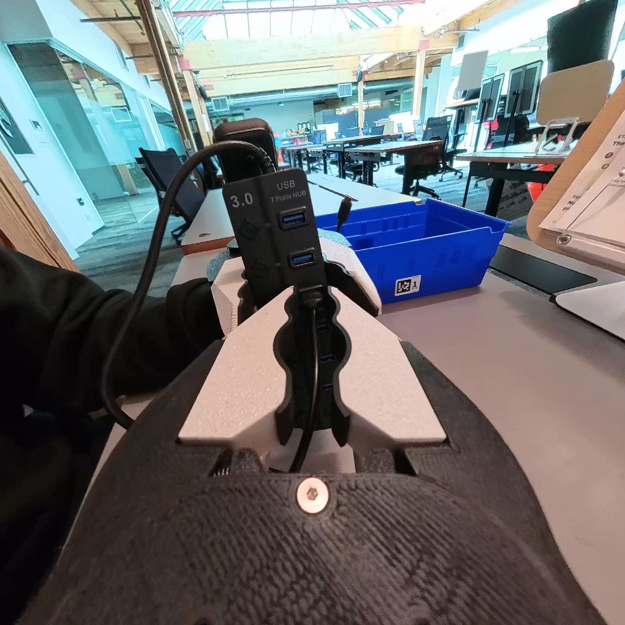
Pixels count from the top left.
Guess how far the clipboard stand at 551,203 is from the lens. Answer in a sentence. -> The clipboard stand at 551,203 appears at a camera distance of 33.1 centimetres.
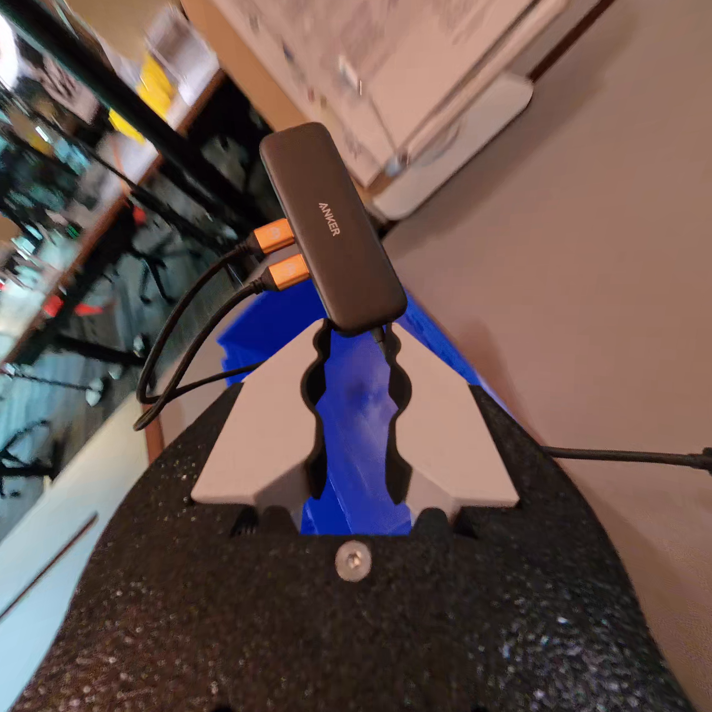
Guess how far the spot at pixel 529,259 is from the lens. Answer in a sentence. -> The spot at pixel 529,259 appears at a camera distance of 31.2 centimetres.
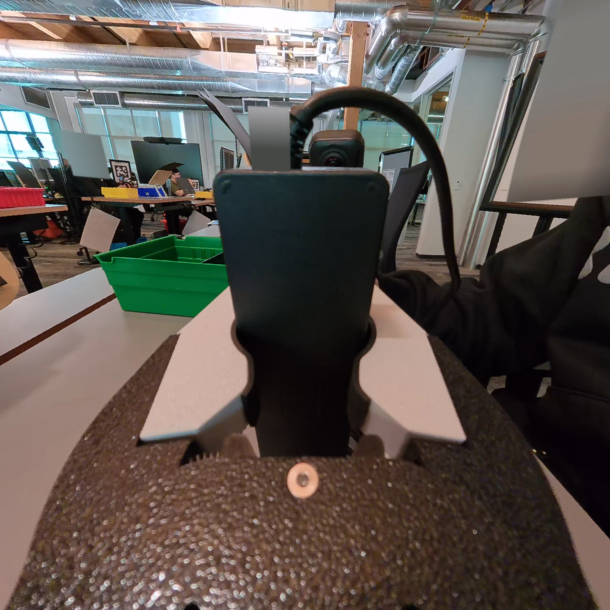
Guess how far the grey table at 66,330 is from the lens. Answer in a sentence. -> The grey table at 66,330 appears at a camera distance of 39.5 centimetres.
